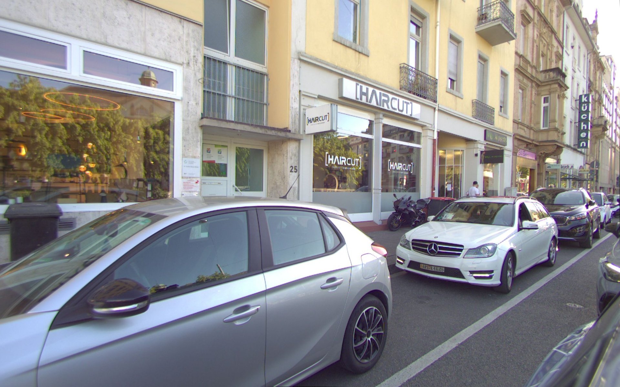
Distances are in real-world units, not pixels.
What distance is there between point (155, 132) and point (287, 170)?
3177 millimetres

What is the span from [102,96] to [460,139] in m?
14.6

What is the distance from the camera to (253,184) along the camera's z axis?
350 inches

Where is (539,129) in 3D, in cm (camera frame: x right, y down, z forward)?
(1541, -382, 2117)

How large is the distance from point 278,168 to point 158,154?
2793 millimetres

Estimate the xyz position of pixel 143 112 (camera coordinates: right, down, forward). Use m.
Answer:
(-4.21, -1.92, 8.31)

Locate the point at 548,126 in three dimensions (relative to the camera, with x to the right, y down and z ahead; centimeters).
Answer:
(1572, -395, 2074)

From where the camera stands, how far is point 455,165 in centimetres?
1731

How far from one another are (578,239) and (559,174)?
20.9 m

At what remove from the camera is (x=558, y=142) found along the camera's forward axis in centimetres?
2054

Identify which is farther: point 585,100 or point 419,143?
point 585,100

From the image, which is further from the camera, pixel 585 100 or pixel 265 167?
pixel 585 100

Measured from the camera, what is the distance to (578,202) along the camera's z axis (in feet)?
30.9

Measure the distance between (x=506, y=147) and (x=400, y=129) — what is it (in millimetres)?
5352

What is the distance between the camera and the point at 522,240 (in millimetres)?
5246

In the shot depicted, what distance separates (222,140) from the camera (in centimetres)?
749

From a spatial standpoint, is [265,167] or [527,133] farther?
[527,133]

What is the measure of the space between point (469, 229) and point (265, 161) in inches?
198

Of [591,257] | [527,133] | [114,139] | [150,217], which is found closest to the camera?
[150,217]

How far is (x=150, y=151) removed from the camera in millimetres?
7780

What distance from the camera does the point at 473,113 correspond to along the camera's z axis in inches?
571

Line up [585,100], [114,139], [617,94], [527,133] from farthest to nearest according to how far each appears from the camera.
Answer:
[617,94] → [585,100] → [527,133] → [114,139]

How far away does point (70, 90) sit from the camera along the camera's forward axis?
18.6 feet
